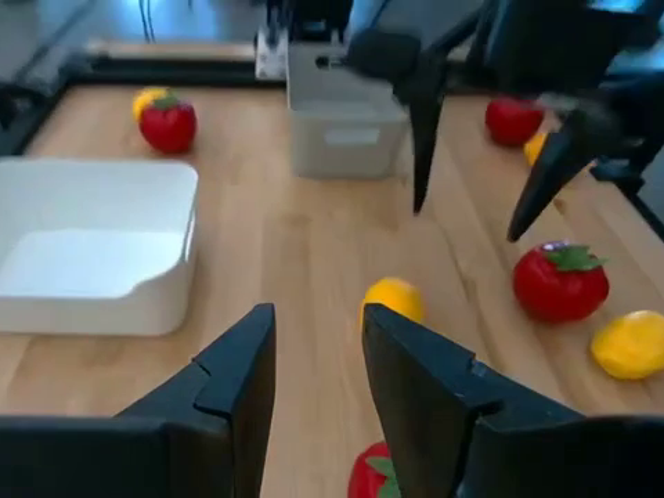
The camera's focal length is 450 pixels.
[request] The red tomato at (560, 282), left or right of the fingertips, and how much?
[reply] 211 millimeters right or so.
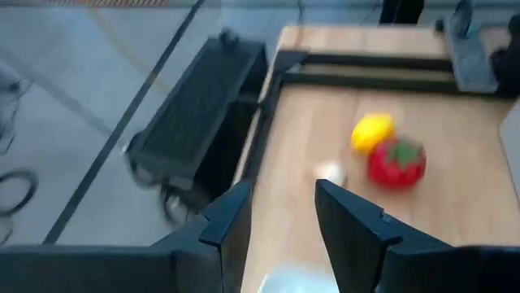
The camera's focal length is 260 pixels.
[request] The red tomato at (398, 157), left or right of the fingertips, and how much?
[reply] 142 millimeters right or so.
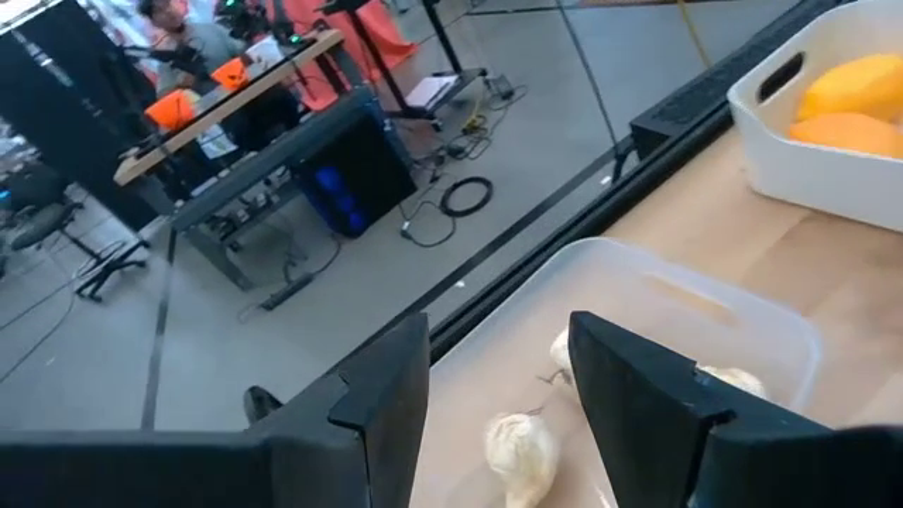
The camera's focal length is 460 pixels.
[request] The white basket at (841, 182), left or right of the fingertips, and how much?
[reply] 231 millimeters right or so.
